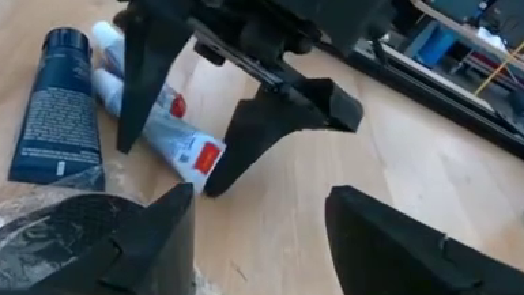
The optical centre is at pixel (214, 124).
### How is the pouch positioned relative to the gripper's fingertips? Answer with x, y, z in cm, where the camera axes are x right, y down, z forward.
-8.3, 2.9, 7.0

